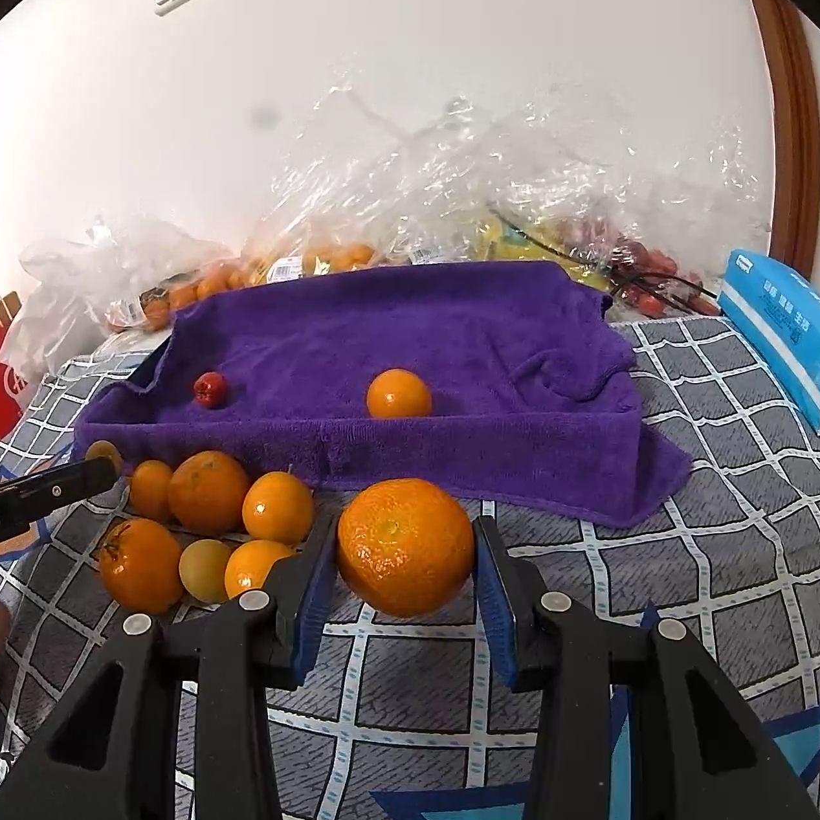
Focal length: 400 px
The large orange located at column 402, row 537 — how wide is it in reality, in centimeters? about 3.9 cm
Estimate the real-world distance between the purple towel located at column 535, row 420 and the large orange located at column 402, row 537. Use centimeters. about 8.2 cm
